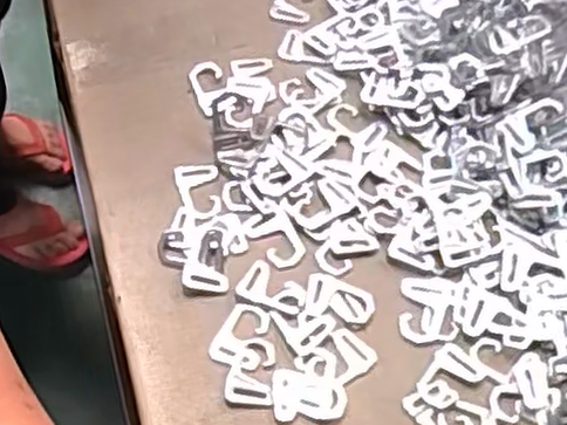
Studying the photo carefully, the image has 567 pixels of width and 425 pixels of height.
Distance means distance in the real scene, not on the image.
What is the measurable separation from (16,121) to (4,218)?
0.190m

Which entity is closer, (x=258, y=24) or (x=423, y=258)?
(x=423, y=258)

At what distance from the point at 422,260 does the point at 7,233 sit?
0.988 meters

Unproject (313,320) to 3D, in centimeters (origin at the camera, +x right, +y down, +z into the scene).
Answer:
(1.8, 6.7, 52.0)

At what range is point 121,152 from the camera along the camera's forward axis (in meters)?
0.570

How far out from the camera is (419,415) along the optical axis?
19.84 inches

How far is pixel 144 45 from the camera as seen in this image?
62.6 cm

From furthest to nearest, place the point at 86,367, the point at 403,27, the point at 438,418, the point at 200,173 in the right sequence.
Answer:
1. the point at 86,367
2. the point at 403,27
3. the point at 200,173
4. the point at 438,418

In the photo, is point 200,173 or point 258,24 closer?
point 200,173

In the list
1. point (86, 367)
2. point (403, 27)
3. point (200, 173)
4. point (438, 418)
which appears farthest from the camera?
point (86, 367)

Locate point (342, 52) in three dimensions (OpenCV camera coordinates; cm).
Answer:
(4.3, -12.0, 63.2)

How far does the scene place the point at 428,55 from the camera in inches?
24.31

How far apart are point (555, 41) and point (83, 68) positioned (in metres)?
0.339

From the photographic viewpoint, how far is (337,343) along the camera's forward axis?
20.30 inches

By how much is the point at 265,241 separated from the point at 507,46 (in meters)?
0.232

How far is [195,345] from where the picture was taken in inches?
19.84

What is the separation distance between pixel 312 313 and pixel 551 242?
0.543ft

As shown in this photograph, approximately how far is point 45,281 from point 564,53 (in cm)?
104.4

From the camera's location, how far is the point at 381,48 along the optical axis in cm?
62.7

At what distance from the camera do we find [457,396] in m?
0.511

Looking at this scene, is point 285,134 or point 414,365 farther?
point 285,134

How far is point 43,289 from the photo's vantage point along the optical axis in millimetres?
1418

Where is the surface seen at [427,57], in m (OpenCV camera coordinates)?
(0.102, -0.111, 0.615)
